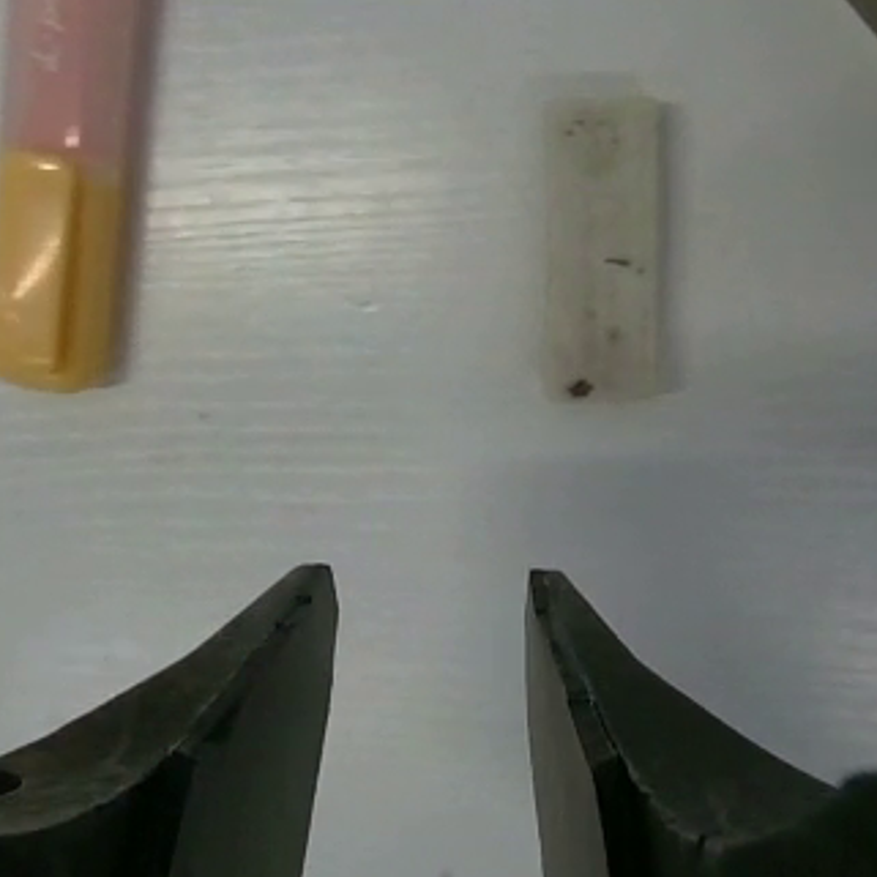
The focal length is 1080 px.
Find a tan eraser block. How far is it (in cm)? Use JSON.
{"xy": [607, 249], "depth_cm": 19.2}
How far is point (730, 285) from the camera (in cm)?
20.1
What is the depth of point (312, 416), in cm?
21.5
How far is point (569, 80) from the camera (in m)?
0.196
